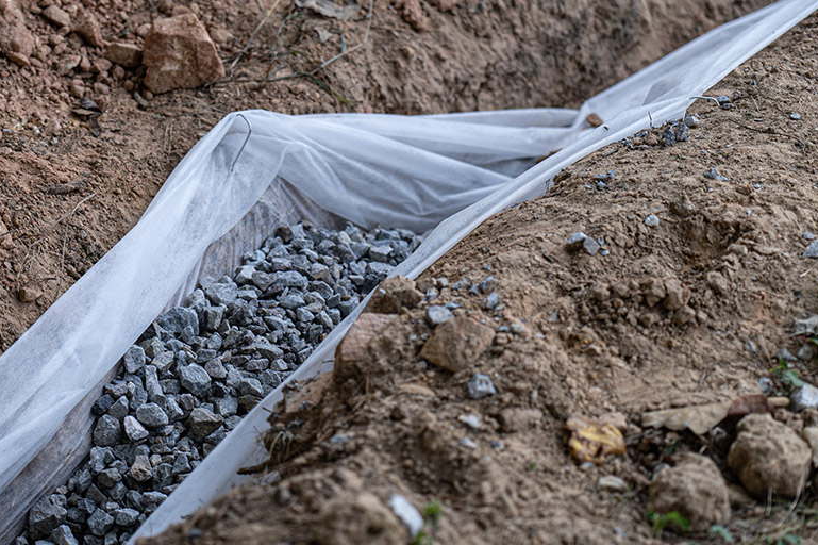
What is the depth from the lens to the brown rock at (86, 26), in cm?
364.5
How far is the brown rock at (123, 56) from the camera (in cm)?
364.6
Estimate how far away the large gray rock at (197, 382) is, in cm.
283.6
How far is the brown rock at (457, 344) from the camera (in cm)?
220.1
